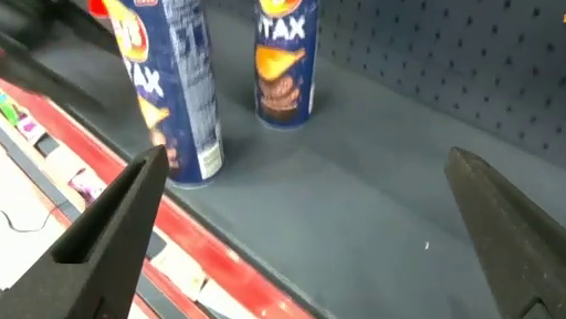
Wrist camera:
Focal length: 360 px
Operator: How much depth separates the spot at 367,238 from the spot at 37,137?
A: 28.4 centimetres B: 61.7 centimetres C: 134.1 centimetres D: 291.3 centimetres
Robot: B
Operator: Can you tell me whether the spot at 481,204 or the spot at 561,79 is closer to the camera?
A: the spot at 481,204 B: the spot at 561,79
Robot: A
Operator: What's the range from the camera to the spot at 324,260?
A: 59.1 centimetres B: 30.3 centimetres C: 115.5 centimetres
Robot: B
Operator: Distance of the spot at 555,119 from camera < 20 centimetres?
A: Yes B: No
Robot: B
